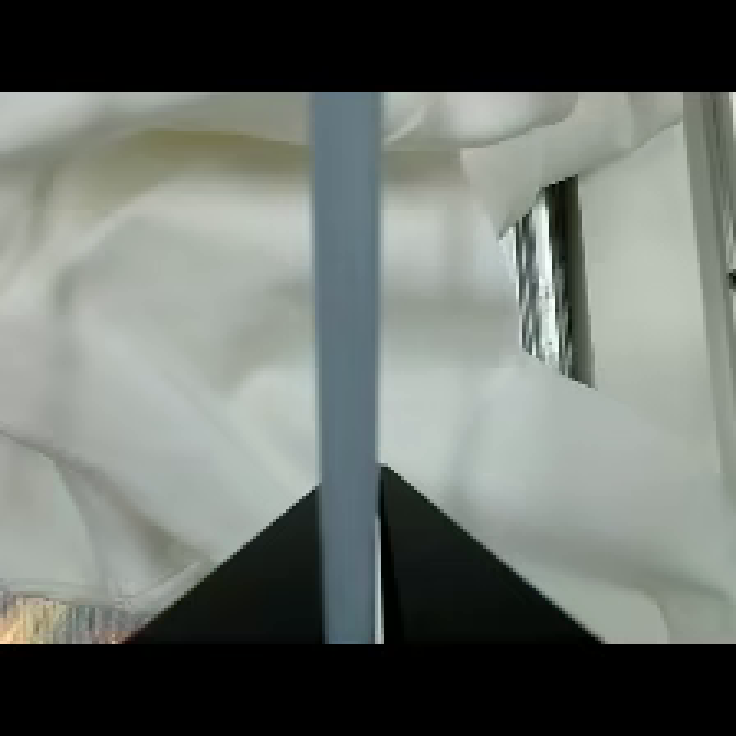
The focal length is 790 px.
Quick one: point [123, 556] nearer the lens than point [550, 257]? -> Yes.
